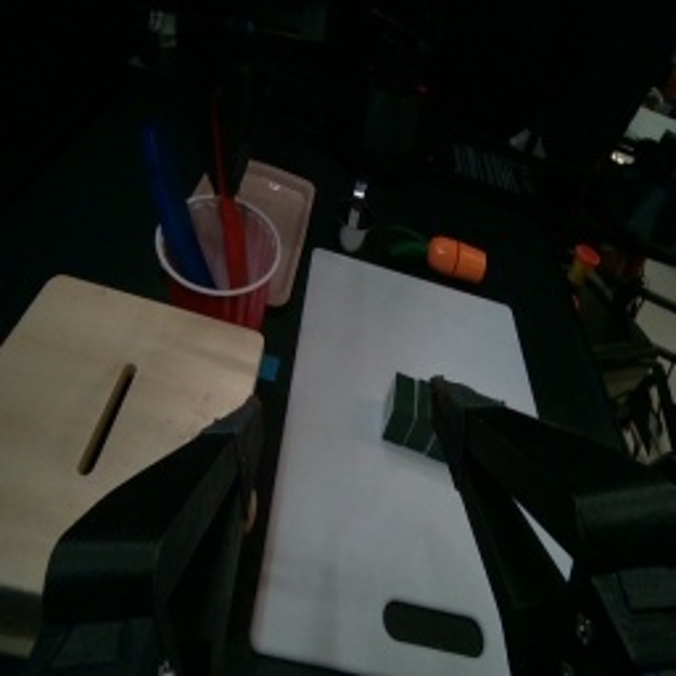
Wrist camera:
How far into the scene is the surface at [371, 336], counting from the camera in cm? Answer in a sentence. The distance between the camera and the surface at [371, 336] comes out to 46.0 centimetres.
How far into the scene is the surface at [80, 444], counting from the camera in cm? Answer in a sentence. The distance between the camera and the surface at [80, 444] comes out to 21.6 centimetres.
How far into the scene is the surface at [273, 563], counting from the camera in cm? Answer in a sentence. The distance between the camera and the surface at [273, 563] comes out to 30.9 centimetres.
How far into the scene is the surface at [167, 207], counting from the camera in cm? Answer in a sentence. The distance between the camera and the surface at [167, 207] comes out to 31.1 centimetres.
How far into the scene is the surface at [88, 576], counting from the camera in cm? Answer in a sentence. The distance between the camera and the surface at [88, 576] comes out to 6.8 centimetres.
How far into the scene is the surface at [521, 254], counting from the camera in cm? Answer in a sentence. The distance between the camera and the surface at [521, 254] comes out to 62.4 centimetres.
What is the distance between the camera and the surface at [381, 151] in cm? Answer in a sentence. The scene depth at the surface at [381, 151] is 63.9 centimetres.
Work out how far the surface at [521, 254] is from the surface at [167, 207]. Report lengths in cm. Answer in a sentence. The surface at [521, 254] and the surface at [167, 207] sit about 51.3 centimetres from each other.
